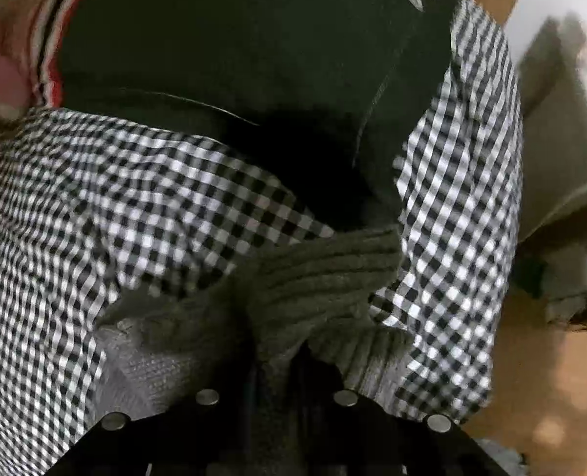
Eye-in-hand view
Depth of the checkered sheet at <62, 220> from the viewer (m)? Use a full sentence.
The z-distance from the camera to the checkered sheet at <62, 220> is 0.183m.
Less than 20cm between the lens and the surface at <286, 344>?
Yep.
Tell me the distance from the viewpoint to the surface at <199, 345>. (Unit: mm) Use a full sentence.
The surface at <199, 345> sits 127mm from the camera.
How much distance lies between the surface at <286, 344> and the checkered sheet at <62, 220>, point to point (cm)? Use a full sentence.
The distance separating the surface at <286, 344> and the checkered sheet at <62, 220> is roughly 19.6cm.
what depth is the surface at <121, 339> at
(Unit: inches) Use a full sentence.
From the viewpoint of this photo, the surface at <121, 339> is 4.7in away.
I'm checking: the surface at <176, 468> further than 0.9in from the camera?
Yep.
